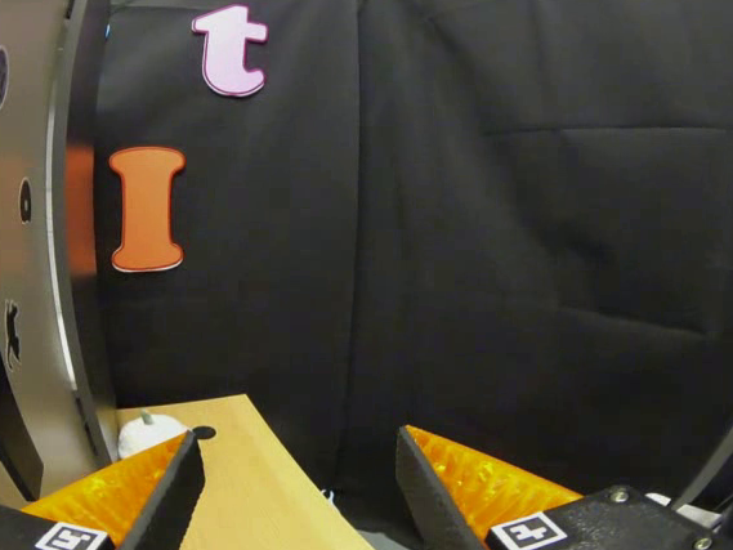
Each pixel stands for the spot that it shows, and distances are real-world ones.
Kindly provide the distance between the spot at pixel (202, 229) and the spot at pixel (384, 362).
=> Around 647 millimetres.
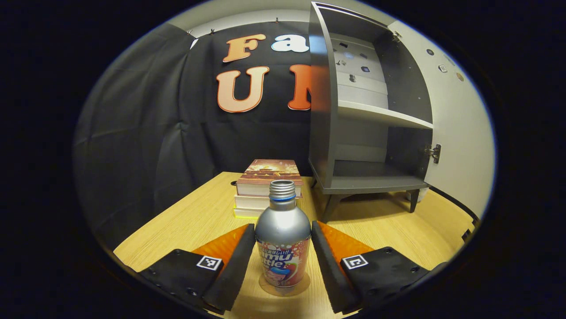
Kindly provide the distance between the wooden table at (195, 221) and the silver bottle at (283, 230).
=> Around 358 millimetres.
